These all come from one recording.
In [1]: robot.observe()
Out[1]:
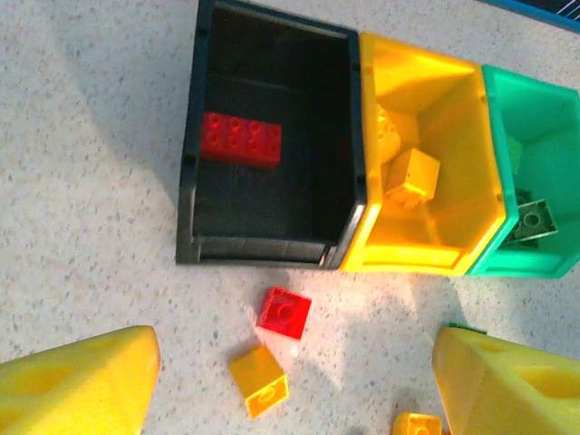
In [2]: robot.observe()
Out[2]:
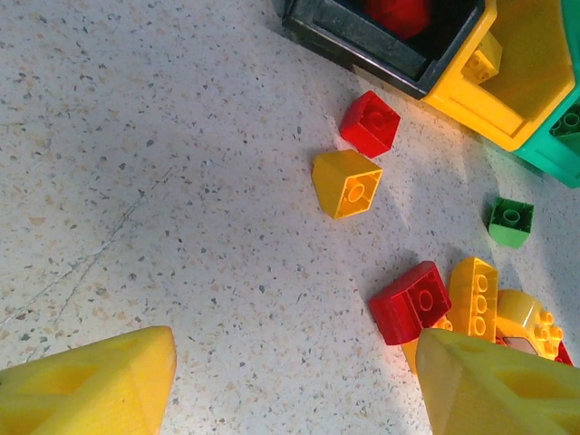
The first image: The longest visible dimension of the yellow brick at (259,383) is 1.7 inches.
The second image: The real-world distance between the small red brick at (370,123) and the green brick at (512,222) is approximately 6.7 inches.
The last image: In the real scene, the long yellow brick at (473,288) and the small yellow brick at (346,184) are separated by 5.2 inches, point to point.
